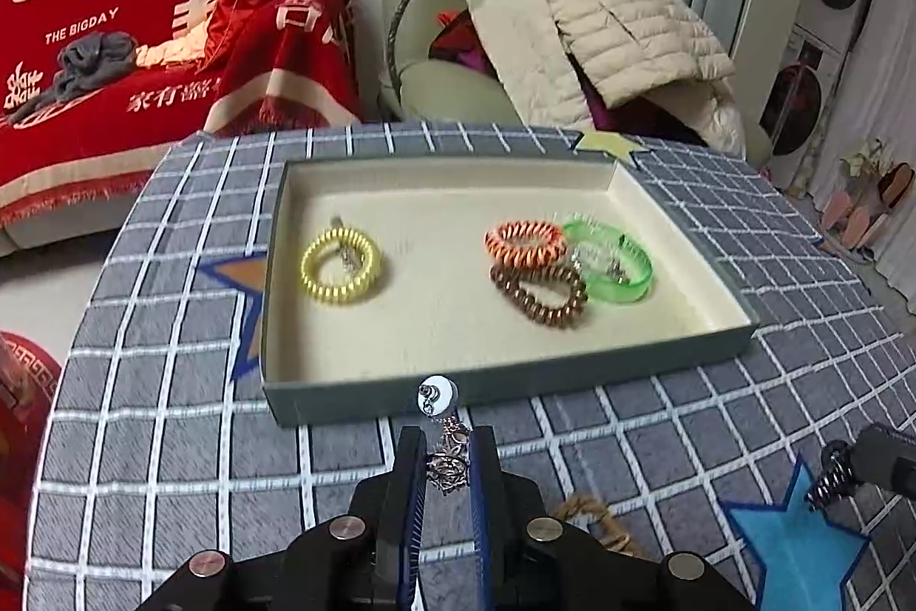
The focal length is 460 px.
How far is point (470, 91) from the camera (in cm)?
69.6
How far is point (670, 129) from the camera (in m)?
0.73
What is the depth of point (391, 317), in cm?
25.7
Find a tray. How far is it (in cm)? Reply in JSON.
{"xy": [330, 363], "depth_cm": 23.1}
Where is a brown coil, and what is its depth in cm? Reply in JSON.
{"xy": [507, 279], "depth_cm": 26.5}
